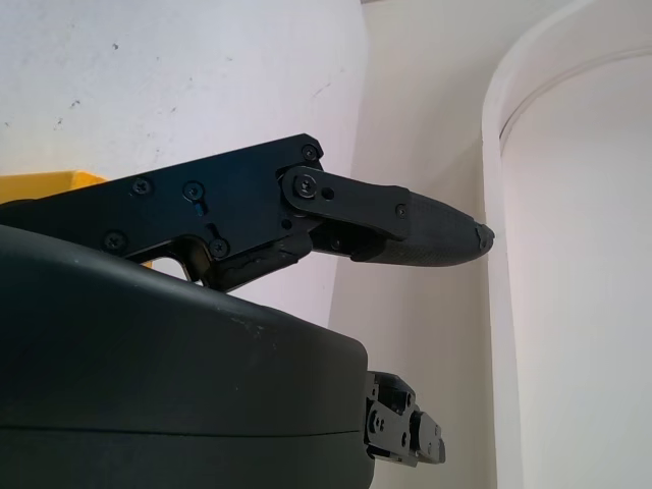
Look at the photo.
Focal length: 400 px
Question: Judging by depth only, is the point at (x=337, y=155) nearer to the viewer than the point at (x=509, y=405)?
1) Yes
2) No
Answer: 2)

Question: How far from the camera would you say the point at (x=488, y=96) is?
1) 1762 mm
2) 826 mm
Answer: 2)

Question: How much distance separates the camera from the point at (x=439, y=43)?
1) 338 mm
2) 918 mm
3) 557 mm
4) 1512 mm
Answer: 2)

Question: Nearer to camera: the point at (x=239, y=102), or the point at (x=426, y=158)?
1) the point at (x=426, y=158)
2) the point at (x=239, y=102)
Answer: 2)

Question: depth of the point at (x=294, y=101)
1) 2085 mm
2) 1014 mm
3) 493 mm
Answer: 3)

Question: Not the pixel distance, the real one: how far is the point at (x=439, y=43) from the point at (x=294, y=101)?
1) 335 mm
2) 590 mm
Answer: 2)

Question: how far between the point at (x=509, y=405) and the point at (x=337, y=155)
1) 457 mm
2) 186 mm
3) 716 mm
4) 292 mm
Answer: 1)

Question: need distance the point at (x=426, y=158) to the point at (x=239, y=102)
1) 599 mm
2) 288 mm
Answer: 1)

